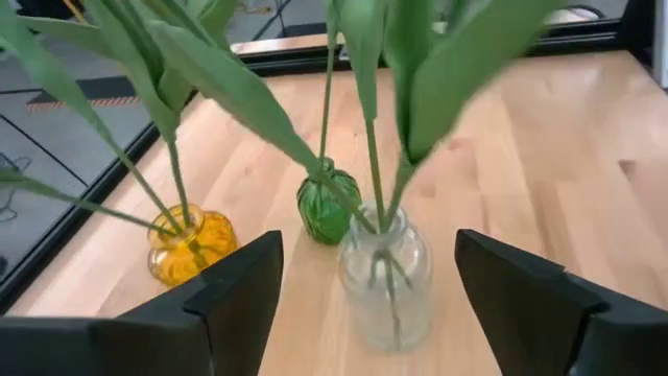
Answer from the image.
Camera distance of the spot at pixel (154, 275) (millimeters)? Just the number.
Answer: 272
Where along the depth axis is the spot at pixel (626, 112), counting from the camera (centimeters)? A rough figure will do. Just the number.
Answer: 41
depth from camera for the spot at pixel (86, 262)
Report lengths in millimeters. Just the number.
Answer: 395
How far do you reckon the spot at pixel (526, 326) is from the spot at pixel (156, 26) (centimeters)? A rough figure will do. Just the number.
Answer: 13
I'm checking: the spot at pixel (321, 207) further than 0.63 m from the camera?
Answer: No.
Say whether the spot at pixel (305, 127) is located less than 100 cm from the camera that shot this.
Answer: Yes.
